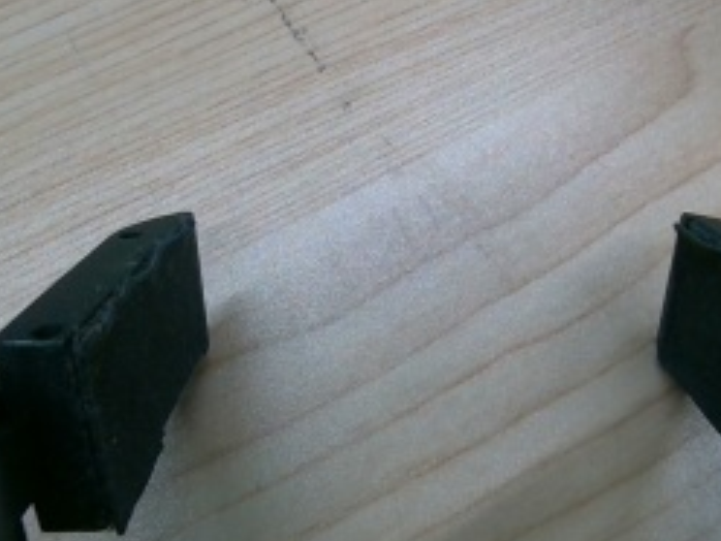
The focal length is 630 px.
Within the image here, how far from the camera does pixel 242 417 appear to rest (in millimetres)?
96

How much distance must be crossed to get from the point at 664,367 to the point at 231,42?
0.101 meters

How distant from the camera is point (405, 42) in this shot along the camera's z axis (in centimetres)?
12.6

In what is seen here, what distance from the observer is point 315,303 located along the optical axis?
4.08 inches

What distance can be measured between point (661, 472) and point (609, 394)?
0.044 feet

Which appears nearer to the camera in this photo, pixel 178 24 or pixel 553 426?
pixel 553 426

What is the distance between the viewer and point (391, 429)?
0.095 metres

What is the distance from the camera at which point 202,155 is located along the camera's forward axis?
0.116m

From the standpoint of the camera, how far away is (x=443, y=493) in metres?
0.091

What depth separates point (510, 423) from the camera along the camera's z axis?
0.095 meters

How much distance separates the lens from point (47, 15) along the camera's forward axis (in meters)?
0.131

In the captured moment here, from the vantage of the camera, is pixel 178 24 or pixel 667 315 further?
pixel 178 24

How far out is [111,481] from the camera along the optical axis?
6.7 cm

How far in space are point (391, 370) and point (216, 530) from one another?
0.112ft

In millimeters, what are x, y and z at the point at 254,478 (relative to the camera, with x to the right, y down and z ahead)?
(-15, 30, 93)

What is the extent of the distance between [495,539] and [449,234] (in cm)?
4.9

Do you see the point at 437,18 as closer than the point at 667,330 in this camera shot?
No

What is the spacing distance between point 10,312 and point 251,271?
1.54 inches

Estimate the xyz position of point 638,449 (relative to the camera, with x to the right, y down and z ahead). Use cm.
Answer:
(4.2, 2.7, 9.2)

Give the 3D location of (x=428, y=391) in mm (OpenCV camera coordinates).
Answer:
(11, 19, 97)
